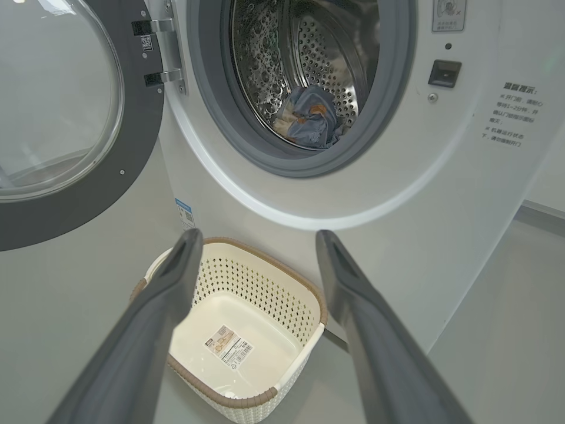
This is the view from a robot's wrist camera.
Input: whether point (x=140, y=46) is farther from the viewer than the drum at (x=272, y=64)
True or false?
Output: False.
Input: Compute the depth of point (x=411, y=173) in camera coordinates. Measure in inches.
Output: 12.1 in.
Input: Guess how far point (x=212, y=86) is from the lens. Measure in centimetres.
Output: Estimated at 42.8 cm.
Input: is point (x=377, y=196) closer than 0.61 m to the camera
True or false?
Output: True.
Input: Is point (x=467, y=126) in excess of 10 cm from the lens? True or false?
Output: True.
